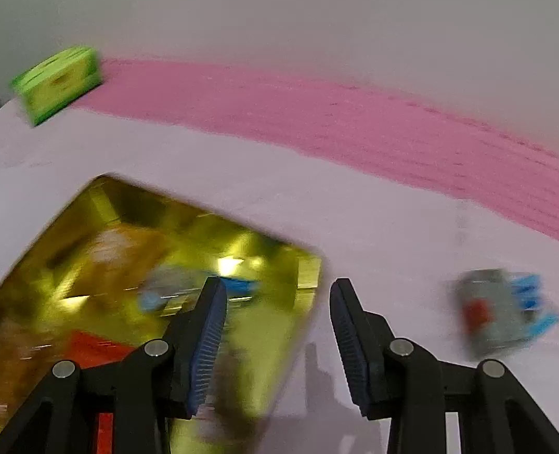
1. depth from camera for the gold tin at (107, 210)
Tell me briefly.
Around 228 mm.
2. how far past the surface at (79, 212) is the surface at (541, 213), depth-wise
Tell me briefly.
About 52 mm further away.
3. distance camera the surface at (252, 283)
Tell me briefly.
206 mm, roughly.
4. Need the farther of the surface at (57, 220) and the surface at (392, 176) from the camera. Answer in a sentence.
The surface at (392, 176), it's more distant.
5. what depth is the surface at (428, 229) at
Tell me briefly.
245 mm from the camera.
